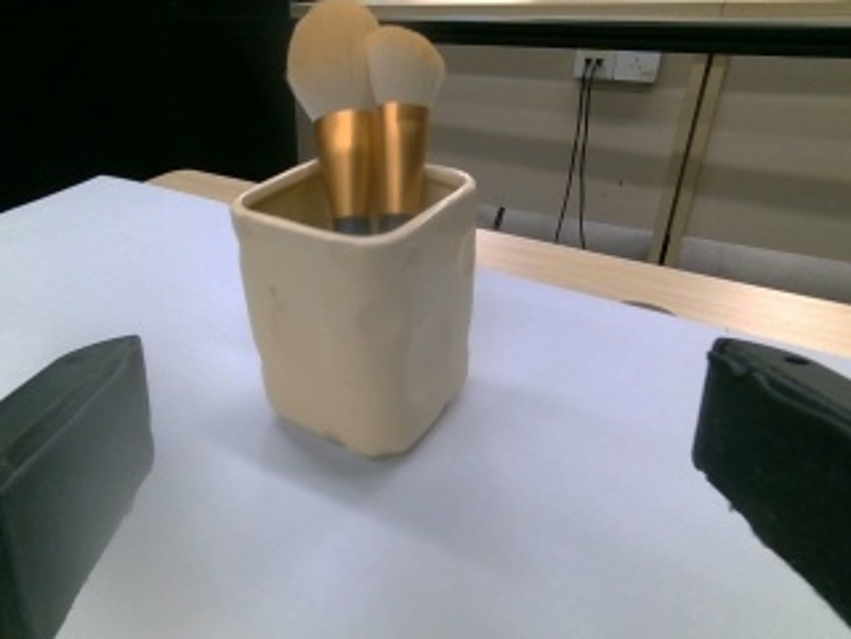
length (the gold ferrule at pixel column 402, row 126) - 1.7 inches.
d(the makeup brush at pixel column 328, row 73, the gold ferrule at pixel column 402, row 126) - 1.6 inches.
